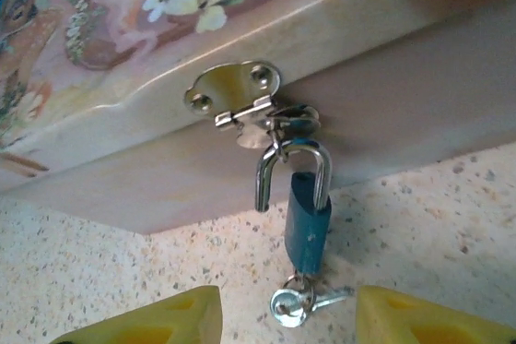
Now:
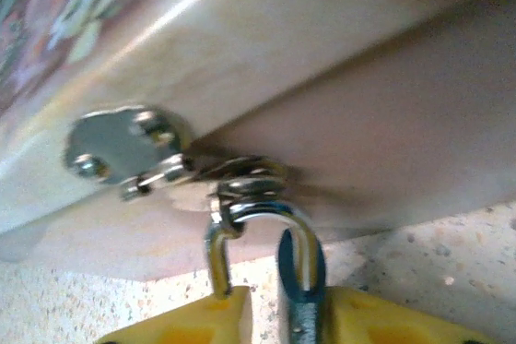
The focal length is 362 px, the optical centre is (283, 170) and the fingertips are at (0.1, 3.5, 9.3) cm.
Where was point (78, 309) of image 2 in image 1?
[74, 263]
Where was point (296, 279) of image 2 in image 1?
[313, 200]
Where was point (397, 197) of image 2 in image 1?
[382, 148]
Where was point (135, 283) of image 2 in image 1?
[138, 235]
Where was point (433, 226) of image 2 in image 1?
[400, 174]
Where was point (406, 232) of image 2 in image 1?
[381, 179]
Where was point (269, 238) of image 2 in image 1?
[277, 183]
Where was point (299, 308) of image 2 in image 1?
[313, 221]
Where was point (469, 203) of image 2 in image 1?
[427, 155]
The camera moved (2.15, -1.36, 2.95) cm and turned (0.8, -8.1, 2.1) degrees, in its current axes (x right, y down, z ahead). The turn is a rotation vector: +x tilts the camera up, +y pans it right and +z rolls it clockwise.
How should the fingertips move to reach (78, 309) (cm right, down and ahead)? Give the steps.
Same point in image 1: (74, 263)
Lens distortion: small
With the camera's turn undone = (74, 263) rotated by (-0.8, 8.1, -2.1) degrees = (140, 268)
Disparity in x = 140 − 78 = 62 px
Pixels from centre = 140 − 283 = -143 px
Depth = (focal length × move right − pixels from centre × move ahead) ÷ disparity = (362 × 2.15 − (-143) × 2.95) ÷ 62 = (778.3 − (-421.85)) ÷ 62 = 1200.15 ÷ 62 = 19.4 cm
Right of the camera = (x − centre x) × depth ÷ focal length = (78 − 283) × 19.4 ÷ 362 = -11.0 cm
Down from the camera = (y − centre y) × depth ÷ focal length = (309 − 170) × 19.4 ÷ 362 = 7.4 cm
Offset = (right, down, depth) − fingertips = (-11.0, 7.4, 19.4) − (0.1, 3.5, 9.3) = (-11.1, 3.9, 10.1) cm
If I closed now, would that point be between the fingertips? no
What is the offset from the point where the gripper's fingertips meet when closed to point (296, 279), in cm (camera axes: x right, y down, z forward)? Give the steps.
Same point in image 1: (313, 200)
Lens distortion: small
With the camera's turn undone = (313, 200) rotated by (-0.8, 8.1, -2.1) degrees = (367, 204)
Disparity in y = 204 − 279 = -75 px
Pixels from centre = 204 − 170 = 34 px
Depth = (focal length × move down − pixels from centre × move ahead) ÷ disparity = (362 × (-1.36) − 34 × 2.95) ÷ (-75) = (-492.32 − 100.3) ÷ (-75) = -592.62 ÷ (-75) = 7.9 cm
Right of the camera = (x − centre x) × depth ÷ focal length = (296 − 283) × 7.9 ÷ 362 = 0.3 cm
Down from the camera = (y − centre y) × depth ÷ focal length = (279 − 170) × 7.9 ÷ 362 = 2.4 cm
Offset = (right, down, depth) − fingertips = (0.3, 2.4, 7.9) − (0.1, 3.5, 9.3) = (0.2, -1.1, -1.4) cm
If I closed now, would that point be between the fingertips? maybe
